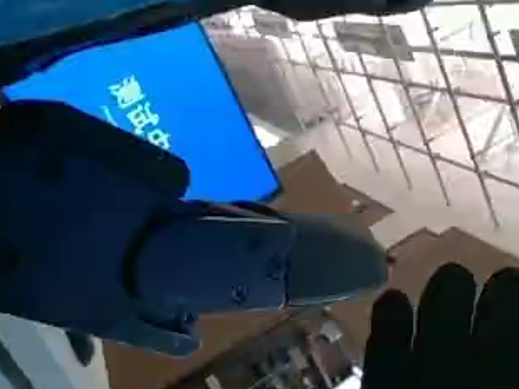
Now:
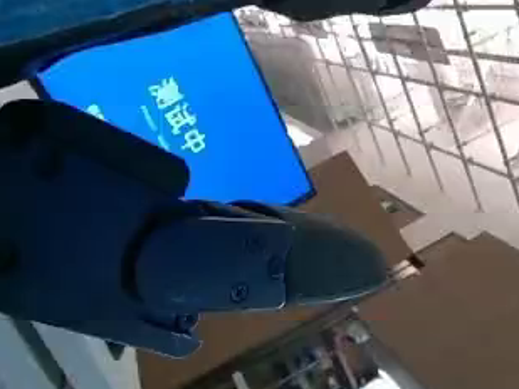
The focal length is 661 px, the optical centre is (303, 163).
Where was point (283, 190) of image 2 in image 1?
[249, 189]
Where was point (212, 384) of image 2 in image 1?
out of view
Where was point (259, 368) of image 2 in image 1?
[234, 370]
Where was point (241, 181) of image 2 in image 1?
[209, 181]
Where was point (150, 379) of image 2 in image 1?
[121, 386]
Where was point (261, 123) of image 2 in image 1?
[228, 123]
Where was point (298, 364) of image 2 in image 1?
[272, 365]
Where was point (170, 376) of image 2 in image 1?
[143, 383]
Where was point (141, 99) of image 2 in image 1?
[103, 99]
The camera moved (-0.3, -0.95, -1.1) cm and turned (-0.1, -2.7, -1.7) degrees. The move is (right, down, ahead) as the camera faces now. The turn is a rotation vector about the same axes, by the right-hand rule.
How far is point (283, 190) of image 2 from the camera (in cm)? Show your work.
In image 1: (249, 189)
Lens distortion: small
With the camera's turn undone = (249, 189) rotated by (0.1, 2.7, 1.7) degrees = (280, 187)
Shift in x = 280 - 283 = -3 px, too small to triangulate
Depth by eye ≈ 117.5 cm
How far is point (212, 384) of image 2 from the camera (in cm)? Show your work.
In image 1: out of view, so can't triangulate
Depth by eye ≈ 265.6 cm
